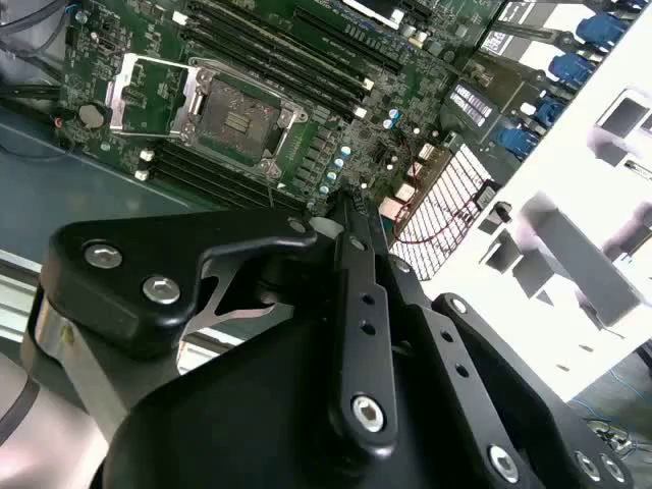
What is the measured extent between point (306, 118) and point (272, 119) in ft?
0.092

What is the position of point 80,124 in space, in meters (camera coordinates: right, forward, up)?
(-0.212, 0.347, 0.101)

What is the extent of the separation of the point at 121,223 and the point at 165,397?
0.138 ft

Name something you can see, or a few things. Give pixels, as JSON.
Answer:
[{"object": "silvery band", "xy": [42, 340]}]

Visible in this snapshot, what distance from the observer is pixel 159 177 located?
1.201 ft

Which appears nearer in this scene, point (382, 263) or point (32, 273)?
point (382, 263)

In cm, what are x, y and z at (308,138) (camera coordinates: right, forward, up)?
(-1.4, 34.6, 8.8)

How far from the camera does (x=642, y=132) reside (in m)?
0.346

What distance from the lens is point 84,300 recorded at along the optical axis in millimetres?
70

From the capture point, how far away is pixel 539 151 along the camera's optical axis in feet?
0.630

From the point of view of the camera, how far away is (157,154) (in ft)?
1.155

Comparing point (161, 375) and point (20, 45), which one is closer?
point (161, 375)

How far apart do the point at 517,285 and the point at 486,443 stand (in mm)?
418

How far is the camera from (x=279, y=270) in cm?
11.0

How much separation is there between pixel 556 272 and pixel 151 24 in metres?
0.412

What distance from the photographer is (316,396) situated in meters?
0.073

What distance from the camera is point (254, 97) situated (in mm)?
328

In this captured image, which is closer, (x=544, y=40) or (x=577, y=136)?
(x=577, y=136)
